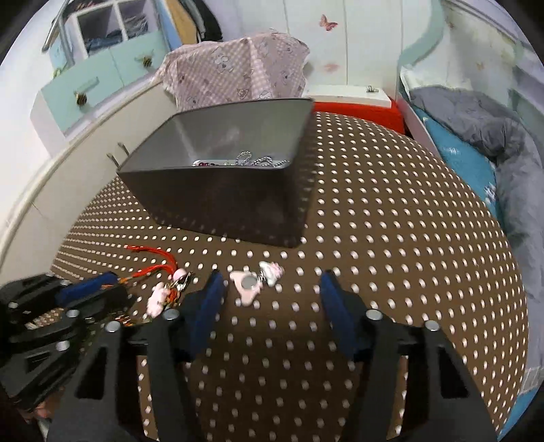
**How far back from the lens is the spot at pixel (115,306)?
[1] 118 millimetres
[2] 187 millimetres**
[1]

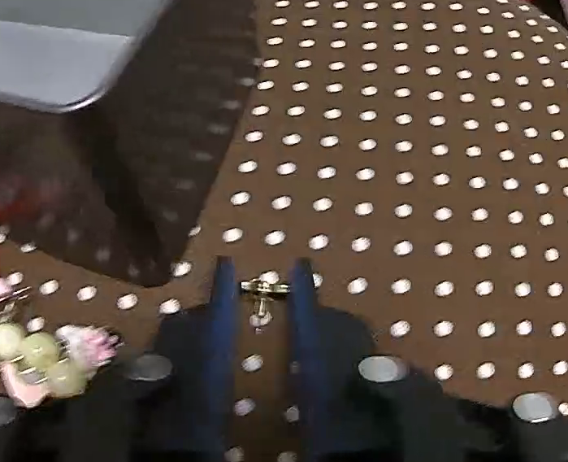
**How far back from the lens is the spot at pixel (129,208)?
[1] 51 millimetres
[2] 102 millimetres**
[2]

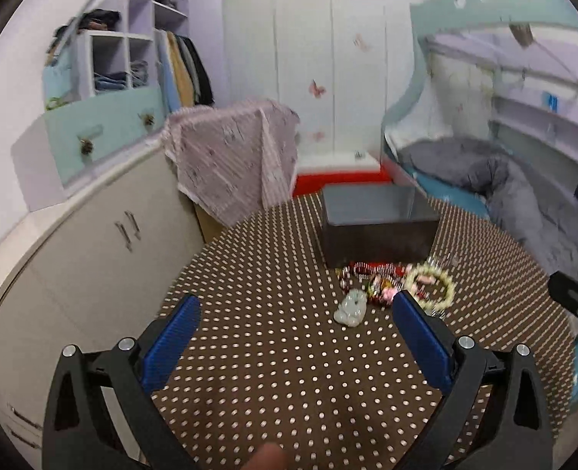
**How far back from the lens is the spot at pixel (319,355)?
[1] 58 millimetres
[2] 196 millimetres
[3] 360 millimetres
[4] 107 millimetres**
[2]

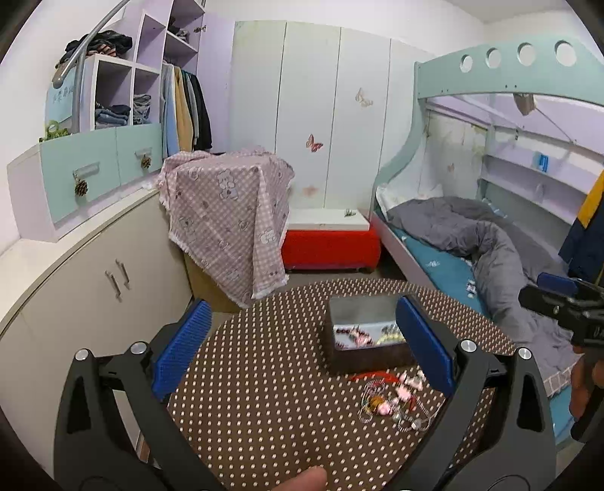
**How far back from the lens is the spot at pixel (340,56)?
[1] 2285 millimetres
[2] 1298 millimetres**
[2]

